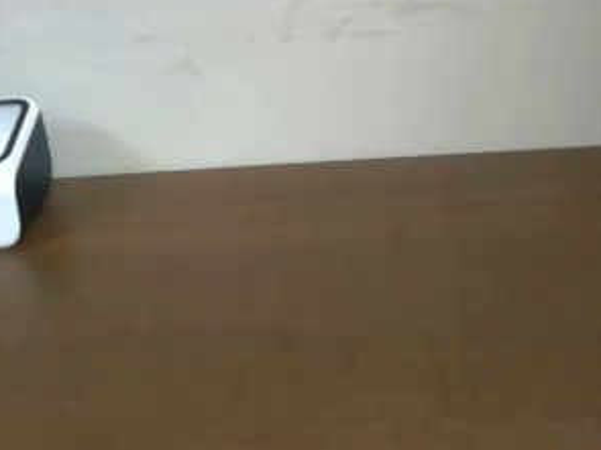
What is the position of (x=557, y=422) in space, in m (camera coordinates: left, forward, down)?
(-0.123, 0.336, 0.097)

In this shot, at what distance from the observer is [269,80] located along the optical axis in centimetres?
59.8

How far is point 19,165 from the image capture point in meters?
0.50

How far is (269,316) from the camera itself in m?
0.42

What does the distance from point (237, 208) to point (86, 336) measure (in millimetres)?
191

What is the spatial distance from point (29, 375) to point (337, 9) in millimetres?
388

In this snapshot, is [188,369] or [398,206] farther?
[398,206]

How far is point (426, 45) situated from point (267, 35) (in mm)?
137

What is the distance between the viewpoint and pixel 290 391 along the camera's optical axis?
0.36 meters

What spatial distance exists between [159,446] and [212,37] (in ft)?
1.23

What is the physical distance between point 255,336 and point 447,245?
0.17 metres

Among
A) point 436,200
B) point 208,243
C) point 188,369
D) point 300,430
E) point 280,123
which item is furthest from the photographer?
point 280,123

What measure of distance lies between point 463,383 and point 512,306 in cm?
8.2

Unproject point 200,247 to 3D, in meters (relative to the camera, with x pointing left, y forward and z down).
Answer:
(0.077, 0.501, 0.017)

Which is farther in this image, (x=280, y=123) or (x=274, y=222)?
(x=280, y=123)

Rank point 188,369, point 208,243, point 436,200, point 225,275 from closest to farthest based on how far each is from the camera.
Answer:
point 188,369 < point 225,275 < point 208,243 < point 436,200

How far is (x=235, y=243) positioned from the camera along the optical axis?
50.5 centimetres

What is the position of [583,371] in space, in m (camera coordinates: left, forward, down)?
(-0.149, 0.369, 0.078)

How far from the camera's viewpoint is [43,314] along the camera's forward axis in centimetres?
42.8

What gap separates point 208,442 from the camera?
326mm

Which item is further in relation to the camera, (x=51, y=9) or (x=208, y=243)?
(x=51, y=9)

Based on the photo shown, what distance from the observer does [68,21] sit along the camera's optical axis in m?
0.56

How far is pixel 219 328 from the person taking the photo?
410 mm
